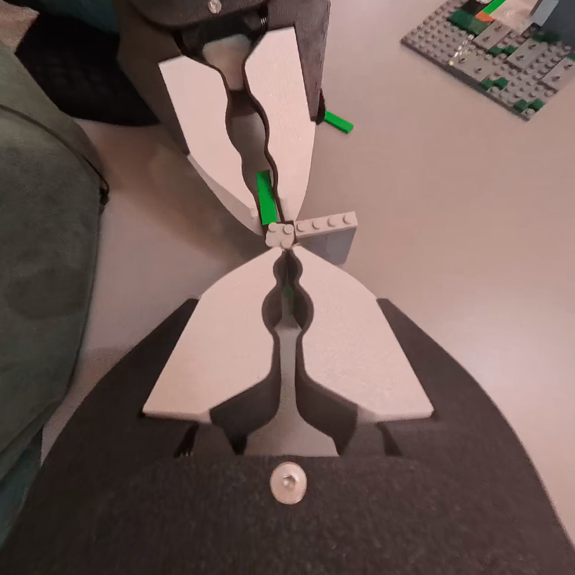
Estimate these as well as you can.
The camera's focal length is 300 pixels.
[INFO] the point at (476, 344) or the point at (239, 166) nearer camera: The point at (239, 166).
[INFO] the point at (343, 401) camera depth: 6.8 centimetres.
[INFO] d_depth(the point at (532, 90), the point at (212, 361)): 15.8 centimetres.
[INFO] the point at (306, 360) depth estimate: 7.7 centimetres.
